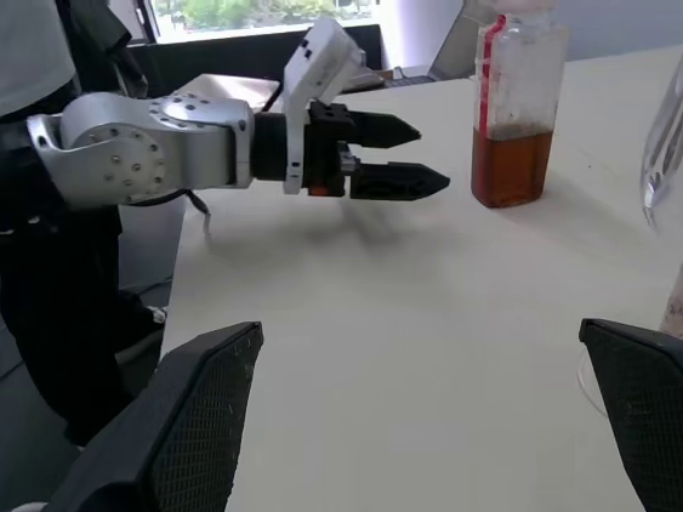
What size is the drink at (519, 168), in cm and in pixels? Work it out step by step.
Real span ≈ 6.1 cm
Edges: (473, 168), (546, 168)
Span in the image = 546 - 473 = 73 px
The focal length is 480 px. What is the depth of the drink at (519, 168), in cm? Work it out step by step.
Depth = focal length × real span / span in the image = 480 × 6.1 / 73 = 40.1 cm
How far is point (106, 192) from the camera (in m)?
0.32
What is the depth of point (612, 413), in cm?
9.3
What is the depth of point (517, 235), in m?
0.36
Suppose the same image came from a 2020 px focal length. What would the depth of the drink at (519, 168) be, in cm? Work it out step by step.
Depth = focal length × real span / span in the image = 2020 × 6.1 / 73 = 168.8 cm
